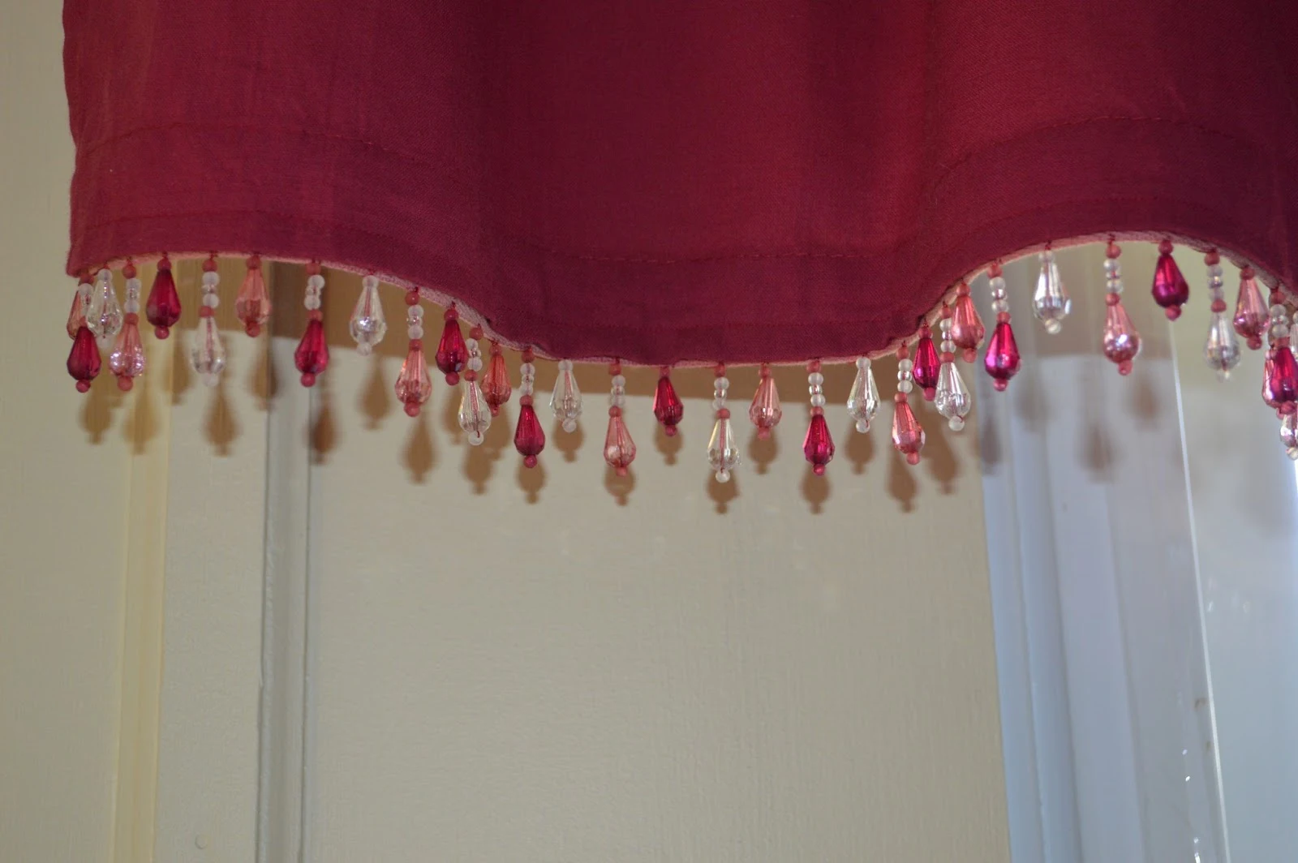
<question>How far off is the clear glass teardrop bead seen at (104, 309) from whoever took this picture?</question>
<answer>679 mm</answer>
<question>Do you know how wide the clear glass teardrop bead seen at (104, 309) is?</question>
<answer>12 mm</answer>
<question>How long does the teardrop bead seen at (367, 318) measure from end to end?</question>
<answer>27 mm</answer>
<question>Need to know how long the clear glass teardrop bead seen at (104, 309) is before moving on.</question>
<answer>27 mm</answer>
